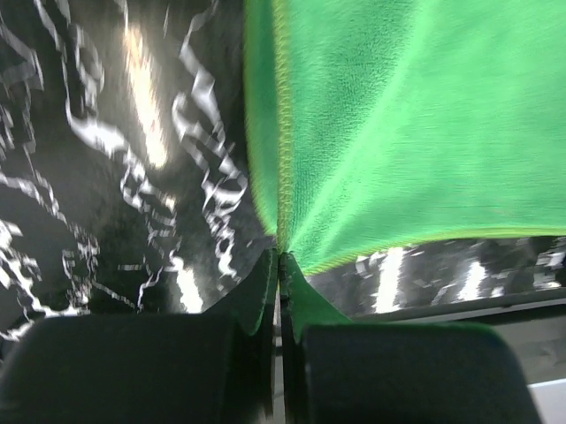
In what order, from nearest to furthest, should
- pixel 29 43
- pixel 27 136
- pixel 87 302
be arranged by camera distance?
pixel 29 43 → pixel 27 136 → pixel 87 302

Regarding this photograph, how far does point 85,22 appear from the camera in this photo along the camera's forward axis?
161 millimetres

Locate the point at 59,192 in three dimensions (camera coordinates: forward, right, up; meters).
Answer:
(0.203, -0.134, 0.014)

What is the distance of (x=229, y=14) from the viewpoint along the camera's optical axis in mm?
168

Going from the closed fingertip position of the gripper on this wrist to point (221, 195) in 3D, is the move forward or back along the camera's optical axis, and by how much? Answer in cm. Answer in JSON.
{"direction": "forward", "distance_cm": 7.1}

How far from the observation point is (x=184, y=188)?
214mm

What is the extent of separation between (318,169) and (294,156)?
0.016m

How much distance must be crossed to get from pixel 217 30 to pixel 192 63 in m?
0.021

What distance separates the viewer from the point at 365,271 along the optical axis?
0.276 metres

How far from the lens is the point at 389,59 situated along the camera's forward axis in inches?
7.15

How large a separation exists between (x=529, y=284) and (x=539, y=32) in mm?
229

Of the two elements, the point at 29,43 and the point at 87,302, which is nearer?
the point at 29,43

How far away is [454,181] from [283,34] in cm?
14.3

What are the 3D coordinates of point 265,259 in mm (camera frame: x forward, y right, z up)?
(130, -7, -17)

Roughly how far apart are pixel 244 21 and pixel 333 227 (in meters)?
0.129

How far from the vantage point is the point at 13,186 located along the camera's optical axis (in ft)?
0.646

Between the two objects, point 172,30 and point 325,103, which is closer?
point 172,30

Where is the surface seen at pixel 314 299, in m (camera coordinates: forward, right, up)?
(0.090, 0.008, -0.022)

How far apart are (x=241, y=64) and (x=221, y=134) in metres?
0.040

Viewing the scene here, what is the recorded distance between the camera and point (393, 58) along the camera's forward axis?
182 millimetres

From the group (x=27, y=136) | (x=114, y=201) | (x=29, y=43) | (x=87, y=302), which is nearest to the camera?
(x=29, y=43)

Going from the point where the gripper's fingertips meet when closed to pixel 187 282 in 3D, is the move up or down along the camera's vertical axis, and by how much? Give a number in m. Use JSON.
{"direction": "down", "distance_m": 0.030}

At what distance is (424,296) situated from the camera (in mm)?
303

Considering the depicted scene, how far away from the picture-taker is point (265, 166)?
0.699ft

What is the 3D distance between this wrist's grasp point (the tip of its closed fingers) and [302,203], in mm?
69

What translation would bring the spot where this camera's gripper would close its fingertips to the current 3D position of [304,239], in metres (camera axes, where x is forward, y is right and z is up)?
(0.074, 0.015, 0.003)

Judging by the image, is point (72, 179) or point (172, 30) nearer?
point (172, 30)
